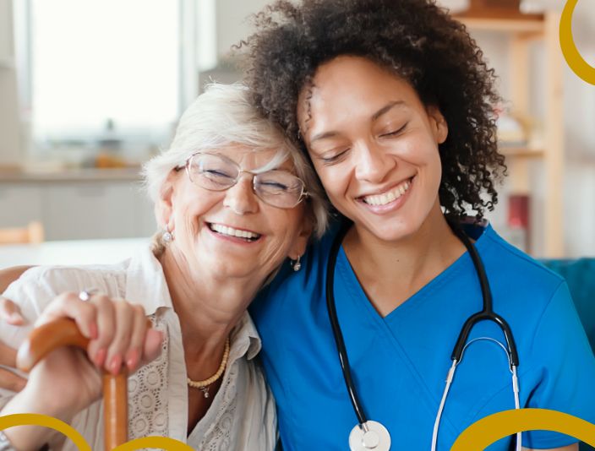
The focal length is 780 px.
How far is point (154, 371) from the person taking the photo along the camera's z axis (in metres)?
1.32

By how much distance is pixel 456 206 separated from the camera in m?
1.59

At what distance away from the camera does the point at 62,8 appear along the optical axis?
543cm

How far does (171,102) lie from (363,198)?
4.61m

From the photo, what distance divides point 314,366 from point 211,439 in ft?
0.76

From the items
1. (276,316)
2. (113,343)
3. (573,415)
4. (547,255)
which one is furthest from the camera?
(547,255)

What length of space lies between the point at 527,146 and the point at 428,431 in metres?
3.82

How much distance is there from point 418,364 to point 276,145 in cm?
47

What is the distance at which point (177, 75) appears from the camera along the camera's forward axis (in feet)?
18.8

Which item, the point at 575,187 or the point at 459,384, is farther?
the point at 575,187

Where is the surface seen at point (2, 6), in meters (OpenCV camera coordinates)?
(-1.86, -1.39, 4.91)

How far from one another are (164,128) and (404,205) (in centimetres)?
465

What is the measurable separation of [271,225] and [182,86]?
4540 millimetres

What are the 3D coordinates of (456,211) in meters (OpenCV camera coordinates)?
(0.32, -0.03, 1.58)

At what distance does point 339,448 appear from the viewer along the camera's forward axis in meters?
1.38

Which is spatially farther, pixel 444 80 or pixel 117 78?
pixel 117 78

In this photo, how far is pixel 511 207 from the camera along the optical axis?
199 inches

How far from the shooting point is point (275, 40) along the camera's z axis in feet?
4.67

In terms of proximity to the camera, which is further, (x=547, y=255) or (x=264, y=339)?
(x=547, y=255)

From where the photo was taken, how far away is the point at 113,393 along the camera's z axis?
2.86 ft

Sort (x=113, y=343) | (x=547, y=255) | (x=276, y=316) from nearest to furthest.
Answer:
(x=113, y=343) → (x=276, y=316) → (x=547, y=255)

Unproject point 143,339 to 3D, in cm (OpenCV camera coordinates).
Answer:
(-18, 13, 90)

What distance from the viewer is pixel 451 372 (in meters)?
1.33
